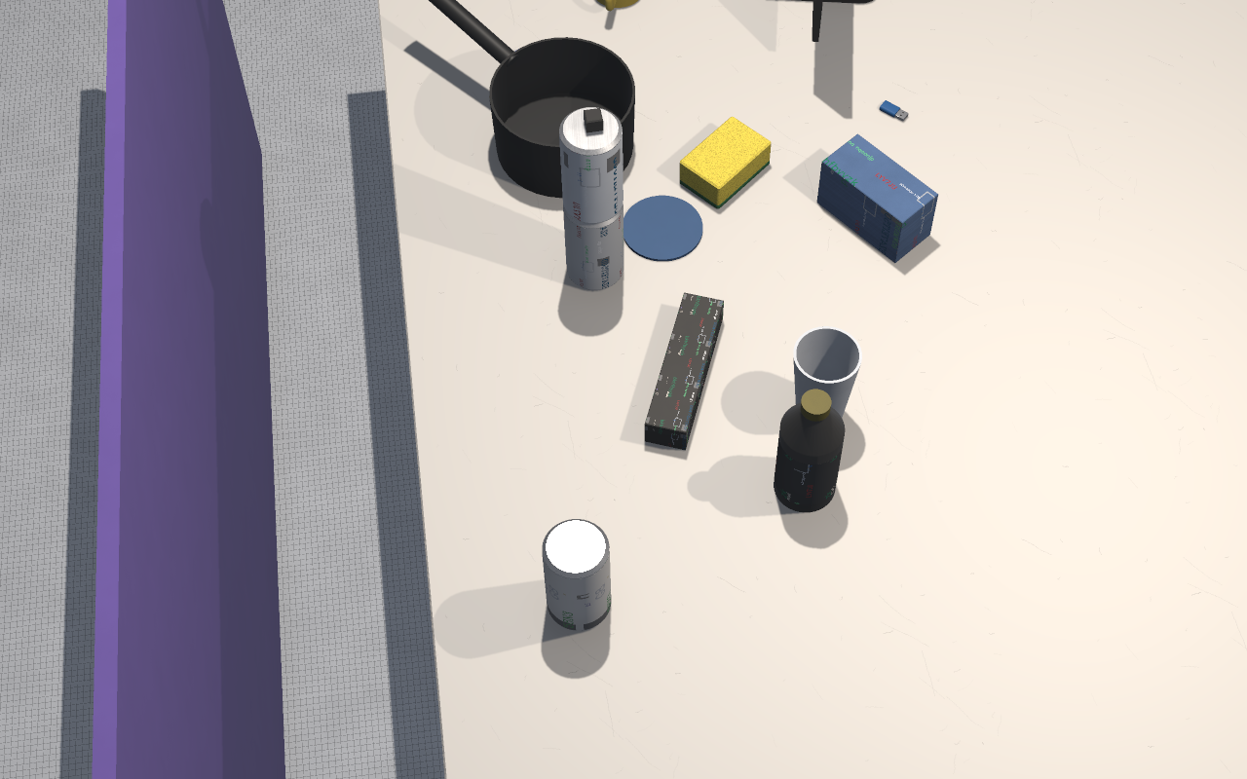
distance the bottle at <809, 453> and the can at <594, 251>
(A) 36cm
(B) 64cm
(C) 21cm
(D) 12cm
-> A
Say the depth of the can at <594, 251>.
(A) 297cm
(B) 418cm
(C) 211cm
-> C
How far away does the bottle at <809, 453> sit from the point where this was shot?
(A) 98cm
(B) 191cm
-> B
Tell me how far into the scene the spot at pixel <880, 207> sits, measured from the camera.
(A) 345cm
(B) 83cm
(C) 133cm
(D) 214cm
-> D
